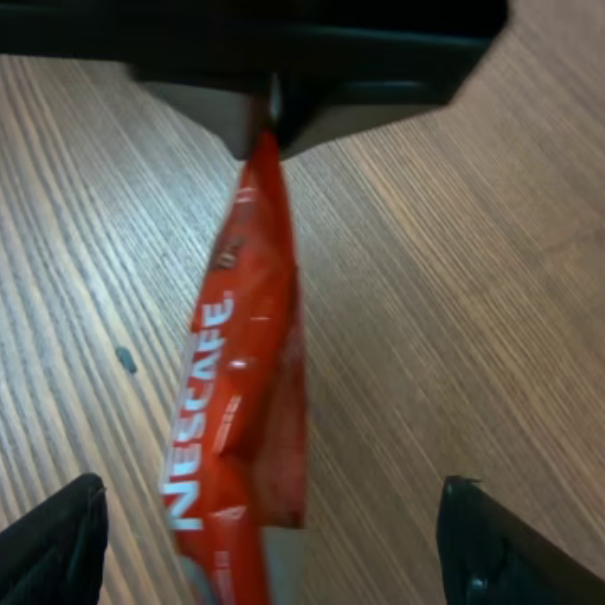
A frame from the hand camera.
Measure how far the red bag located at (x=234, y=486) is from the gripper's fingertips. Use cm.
0.8 centimetres
